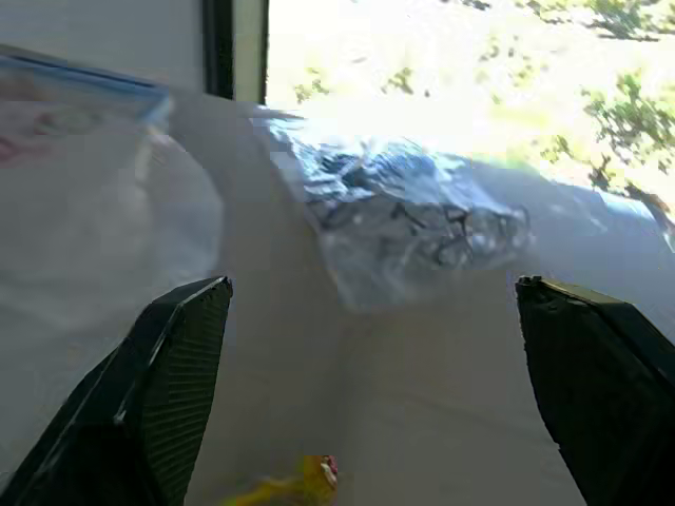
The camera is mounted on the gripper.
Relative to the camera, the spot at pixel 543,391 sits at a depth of 9 cm.
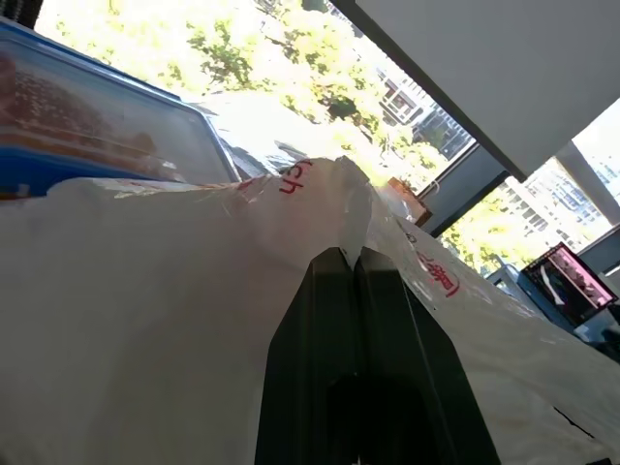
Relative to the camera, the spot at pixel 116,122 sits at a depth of 30 cm.
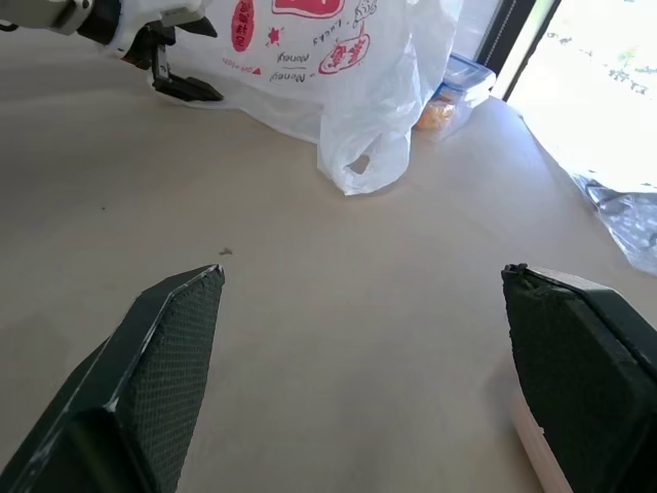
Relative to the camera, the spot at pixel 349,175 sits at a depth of 36 cm.
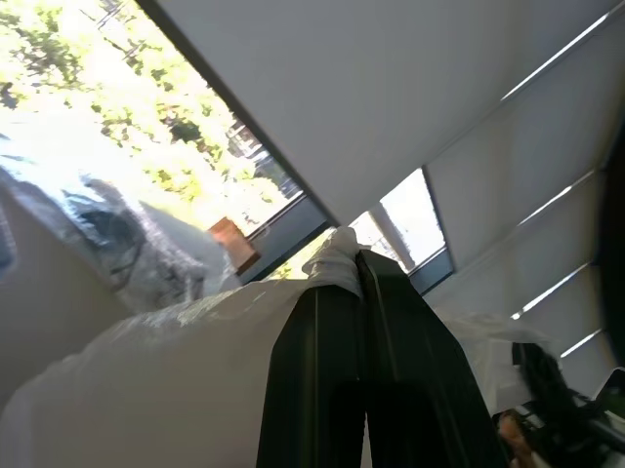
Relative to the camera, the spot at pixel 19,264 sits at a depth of 39 cm.
